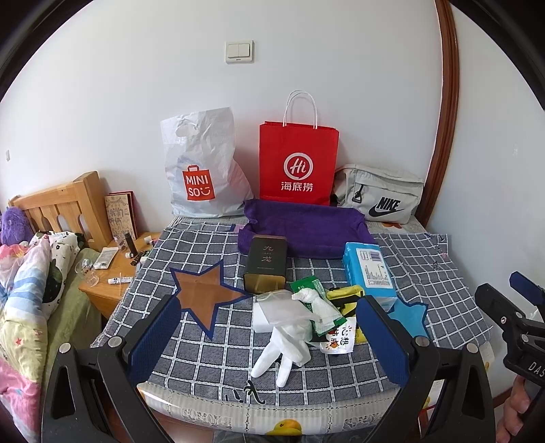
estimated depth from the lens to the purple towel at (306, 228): 596 mm
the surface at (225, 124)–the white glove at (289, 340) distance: 483 mm
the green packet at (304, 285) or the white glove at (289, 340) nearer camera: The white glove
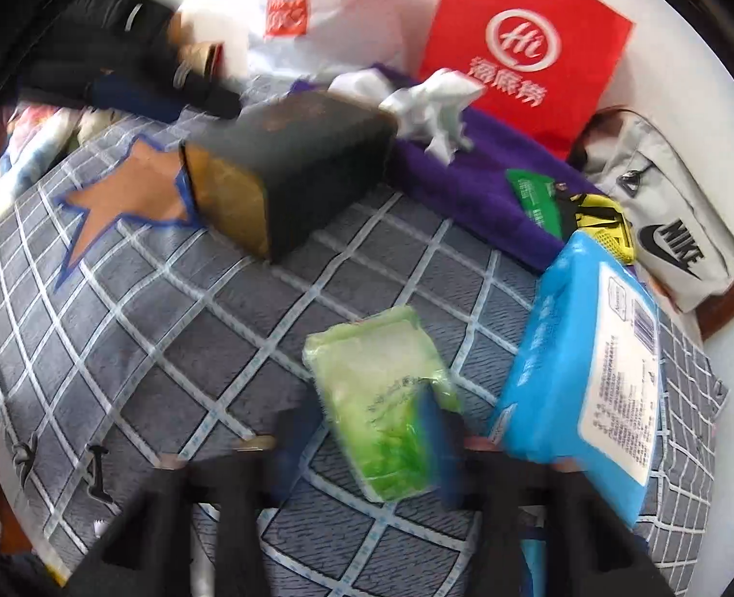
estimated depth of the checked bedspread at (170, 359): 120 mm
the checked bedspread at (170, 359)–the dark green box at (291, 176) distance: 105 mm
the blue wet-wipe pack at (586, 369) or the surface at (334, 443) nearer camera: The blue wet-wipe pack at (586, 369)
